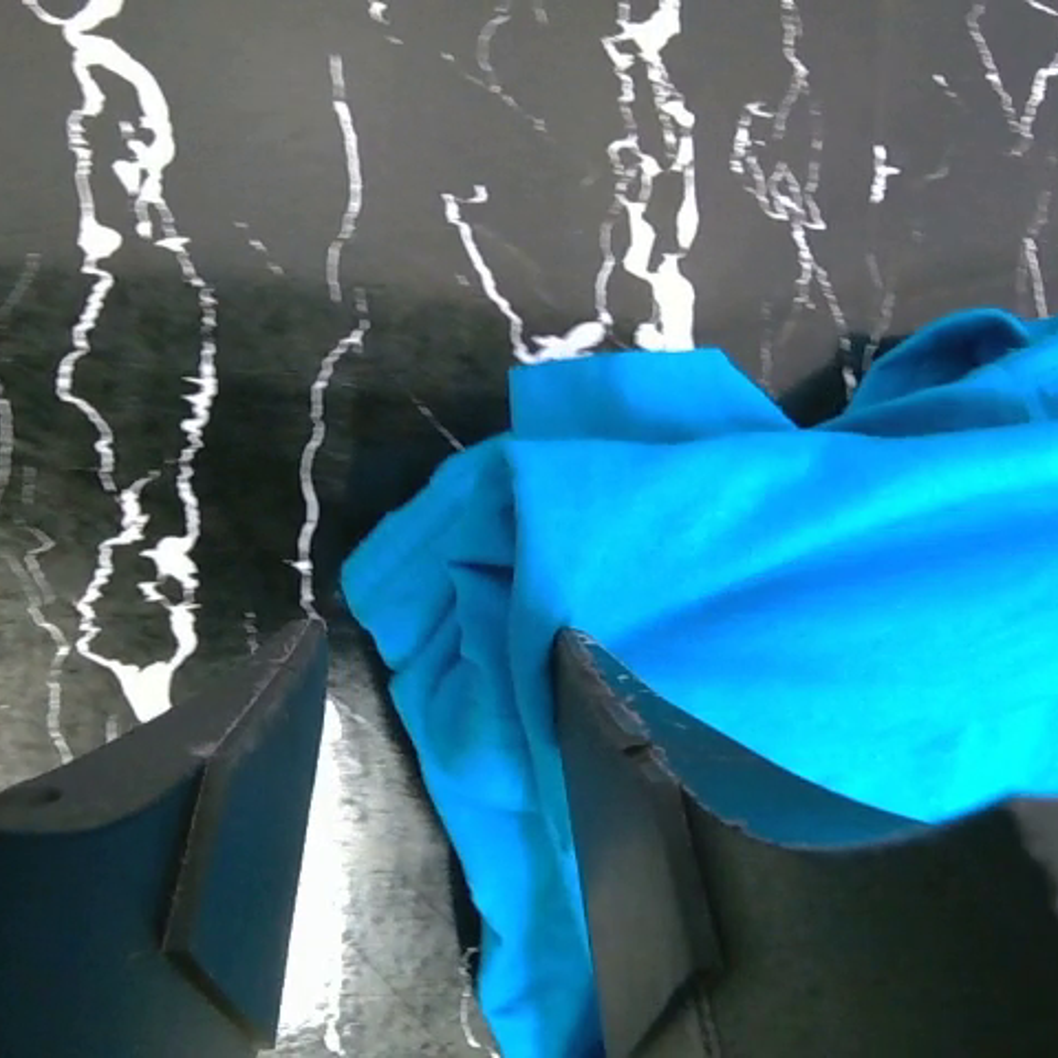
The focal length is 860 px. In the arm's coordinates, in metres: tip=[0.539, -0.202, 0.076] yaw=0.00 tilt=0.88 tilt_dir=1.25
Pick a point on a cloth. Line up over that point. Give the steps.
Cloth: pixel (895, 596)
Spot straight below the gripper: (381, 619)
Error right in the image ≈ 0.099 m
Error up in the image ≈ 0.006 m
Image right, in the arm's axes = (cos(yaw), sin(yaw)) = (cos(0.00), sin(0.00)) = (1.000, 0.000)
Image up, in the arm's axes = (-sin(yaw), cos(yaw)) = (0.000, 1.000)
Move = error right · image right + error up · image up = 0.099 · (1.000, 0.000) + 0.006 · (0.000, 1.000) = (0.099, 0.006) m
New position = tip + move = (0.539, -0.202) + (0.099, 0.006) = (0.638, -0.196) m
Length of the move = √(0.099² + 0.006²) = 0.099 m
Already lined up (within 0.02 m)? 0.099 ≥ 0.02, so no
